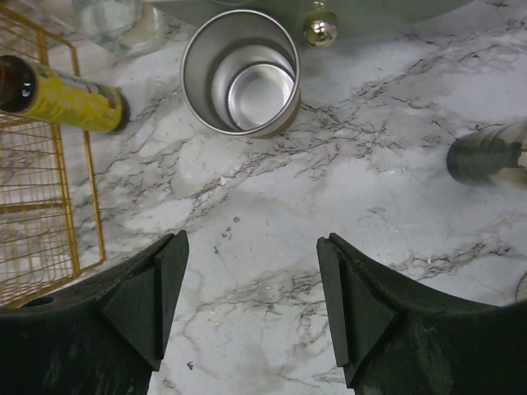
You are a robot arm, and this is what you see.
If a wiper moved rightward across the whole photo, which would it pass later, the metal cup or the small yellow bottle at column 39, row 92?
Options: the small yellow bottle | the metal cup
the metal cup
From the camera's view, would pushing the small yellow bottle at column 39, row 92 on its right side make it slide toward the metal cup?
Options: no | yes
no
